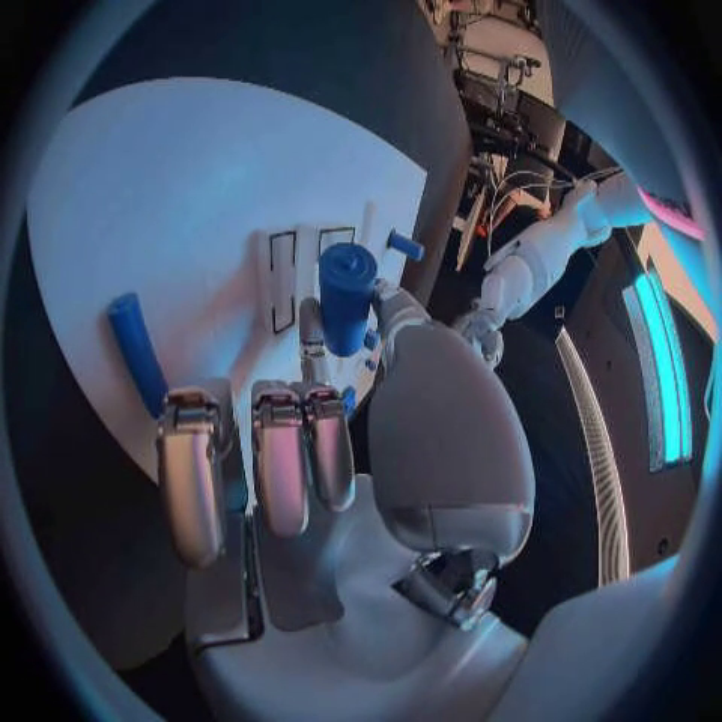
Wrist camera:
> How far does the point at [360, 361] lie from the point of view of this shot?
13.5 inches.
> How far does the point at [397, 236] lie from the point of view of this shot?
8.8 inches.
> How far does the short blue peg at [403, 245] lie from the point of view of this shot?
8.7 inches.
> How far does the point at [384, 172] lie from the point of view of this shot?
6.8 inches.
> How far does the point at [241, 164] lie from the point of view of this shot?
2.9 inches.
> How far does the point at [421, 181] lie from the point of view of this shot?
10.0 inches.
